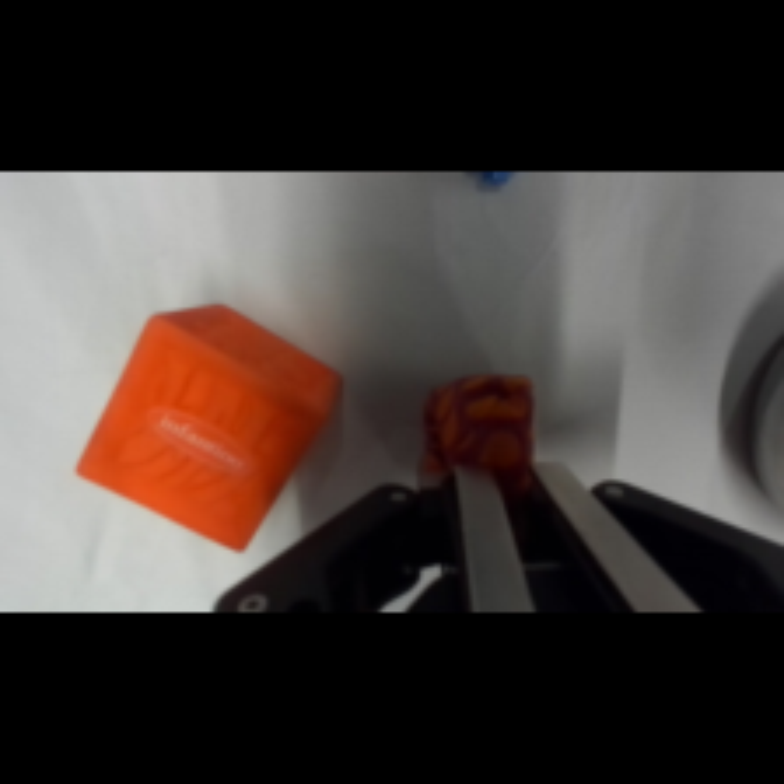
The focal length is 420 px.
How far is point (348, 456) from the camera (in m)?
0.179
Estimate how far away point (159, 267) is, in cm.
15.8
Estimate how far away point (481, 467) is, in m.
0.118
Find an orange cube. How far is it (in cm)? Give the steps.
Location: (211, 414)
Endpoints: (122, 376), (295, 461)
Span in the image = √((295 − 122)² + (461 − 376)²) = 193 px
Real span ≈ 5.3 cm
Distance = focal length × real span ÷ span in the image = 420 × 5.3 ÷ 193 = 11.5 cm
